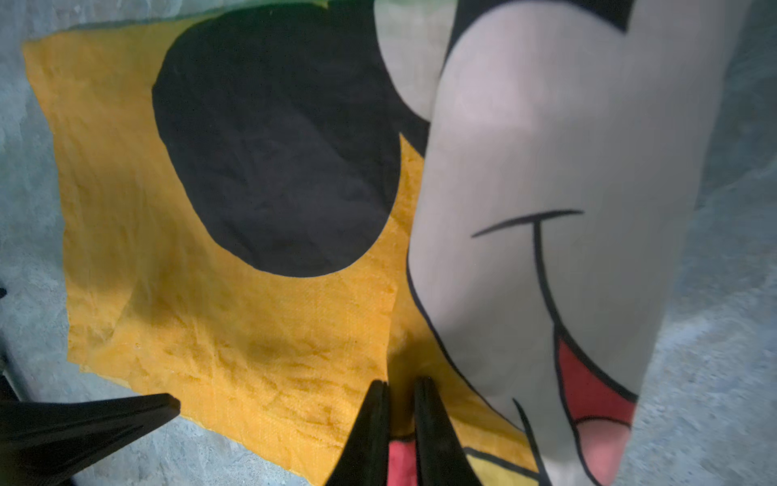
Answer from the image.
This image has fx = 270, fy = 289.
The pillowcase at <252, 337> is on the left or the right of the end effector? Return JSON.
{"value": "left"}
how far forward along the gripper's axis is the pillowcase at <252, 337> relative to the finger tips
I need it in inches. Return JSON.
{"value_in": 2.5}
